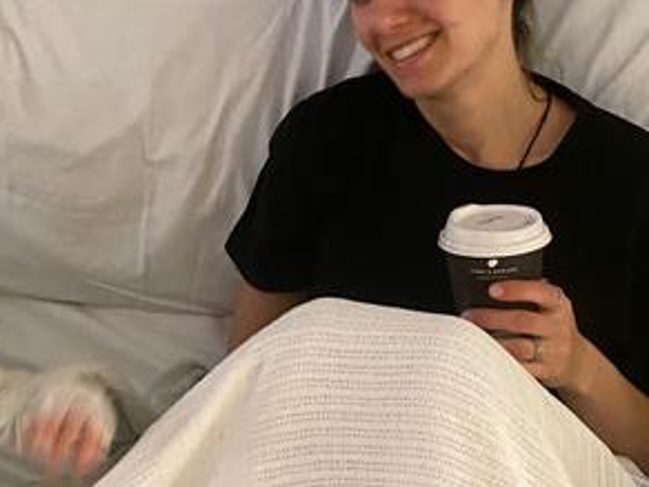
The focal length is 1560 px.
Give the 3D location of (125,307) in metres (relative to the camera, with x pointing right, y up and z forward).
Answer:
(-0.22, -0.07, 1.75)

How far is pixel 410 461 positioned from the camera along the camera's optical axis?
105cm

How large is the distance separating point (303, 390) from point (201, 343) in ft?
2.10

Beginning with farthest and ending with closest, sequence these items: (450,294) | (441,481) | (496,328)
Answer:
(450,294) → (496,328) → (441,481)

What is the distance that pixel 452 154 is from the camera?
60.1 inches

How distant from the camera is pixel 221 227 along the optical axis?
1.69 m

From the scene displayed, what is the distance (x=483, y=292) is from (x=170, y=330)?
60 cm

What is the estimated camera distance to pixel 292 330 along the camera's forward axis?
3.68 feet

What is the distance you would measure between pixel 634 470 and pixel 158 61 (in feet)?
2.22

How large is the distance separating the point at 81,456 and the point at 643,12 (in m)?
0.75

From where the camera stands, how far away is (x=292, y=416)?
1087 mm

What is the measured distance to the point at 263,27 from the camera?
169 centimetres

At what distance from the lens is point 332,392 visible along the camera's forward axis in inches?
42.9

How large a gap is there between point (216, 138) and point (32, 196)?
213 mm

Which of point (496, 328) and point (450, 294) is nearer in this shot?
point (496, 328)

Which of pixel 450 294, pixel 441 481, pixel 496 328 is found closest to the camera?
pixel 441 481

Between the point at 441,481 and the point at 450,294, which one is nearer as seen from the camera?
the point at 441,481

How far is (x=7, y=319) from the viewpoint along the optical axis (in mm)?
1744

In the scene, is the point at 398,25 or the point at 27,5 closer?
the point at 398,25

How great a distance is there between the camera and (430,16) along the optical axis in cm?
144

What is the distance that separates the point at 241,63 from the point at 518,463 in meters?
0.74

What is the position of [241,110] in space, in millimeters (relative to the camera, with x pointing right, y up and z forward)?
(-89, 142, 1676)

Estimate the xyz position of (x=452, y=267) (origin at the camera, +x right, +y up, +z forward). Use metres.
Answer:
(0.10, -0.02, 1.20)
